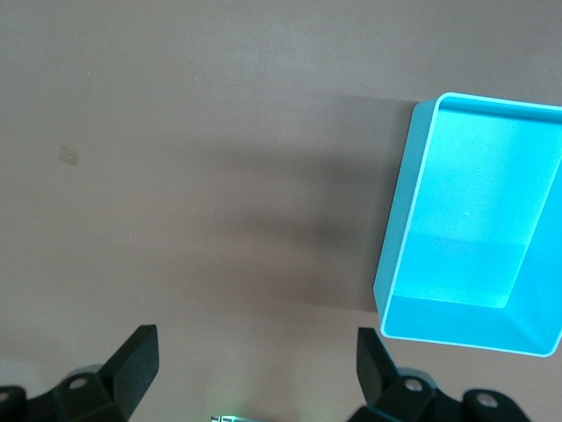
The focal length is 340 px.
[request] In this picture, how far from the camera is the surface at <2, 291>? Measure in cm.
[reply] 58.5 cm.
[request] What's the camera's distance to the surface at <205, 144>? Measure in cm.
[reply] 49.4 cm.
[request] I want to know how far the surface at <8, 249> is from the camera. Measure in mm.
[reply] 559 mm.
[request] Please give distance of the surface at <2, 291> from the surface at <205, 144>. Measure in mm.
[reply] 451 mm.
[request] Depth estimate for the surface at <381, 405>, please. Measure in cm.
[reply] 9.5 cm.
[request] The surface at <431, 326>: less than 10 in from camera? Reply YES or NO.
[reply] NO.
